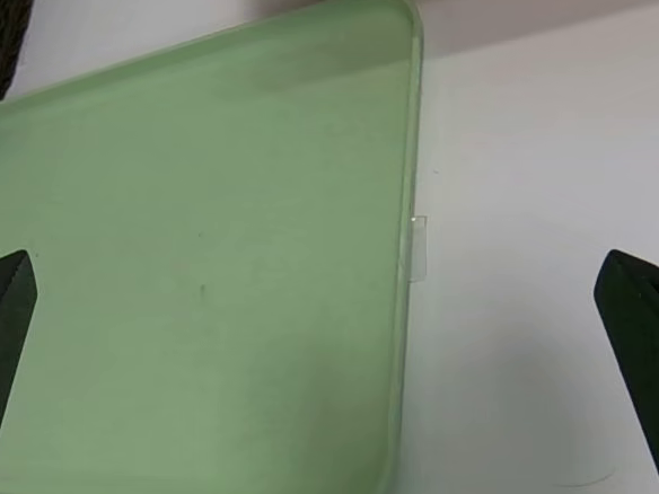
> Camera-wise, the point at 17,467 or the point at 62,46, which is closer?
The point at 17,467.
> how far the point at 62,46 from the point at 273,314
300 mm.
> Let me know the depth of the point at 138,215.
403 mm.
